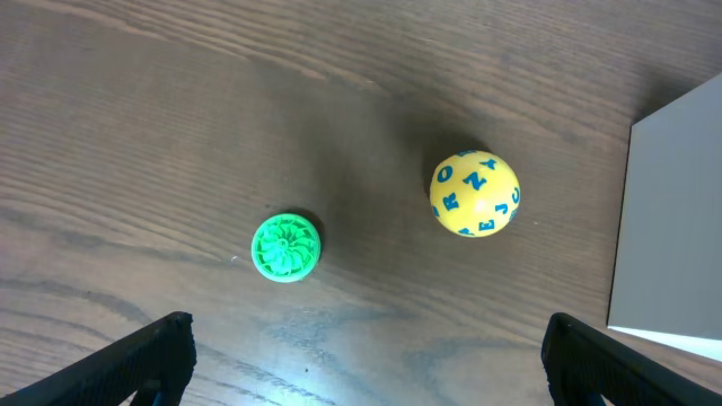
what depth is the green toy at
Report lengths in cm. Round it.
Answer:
Somewhere near 27 centimetres.
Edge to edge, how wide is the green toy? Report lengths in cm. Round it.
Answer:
5 centimetres wide.
